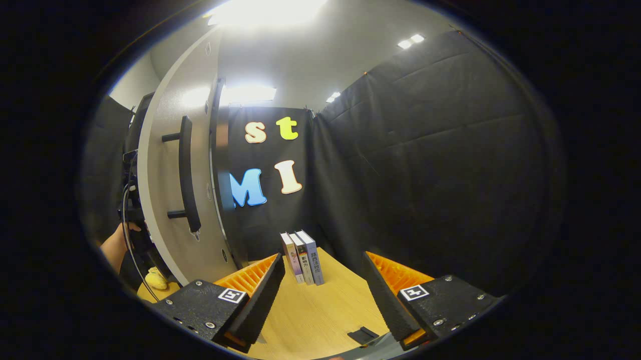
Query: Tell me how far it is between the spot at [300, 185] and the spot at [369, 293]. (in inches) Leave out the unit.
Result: 38.2
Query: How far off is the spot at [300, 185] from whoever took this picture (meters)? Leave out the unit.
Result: 1.228
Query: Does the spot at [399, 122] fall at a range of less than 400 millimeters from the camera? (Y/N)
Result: N
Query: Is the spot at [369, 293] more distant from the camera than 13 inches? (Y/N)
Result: Y
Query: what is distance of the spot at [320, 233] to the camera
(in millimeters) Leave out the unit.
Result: 1209
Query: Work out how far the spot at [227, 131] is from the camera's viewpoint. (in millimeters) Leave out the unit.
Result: 634
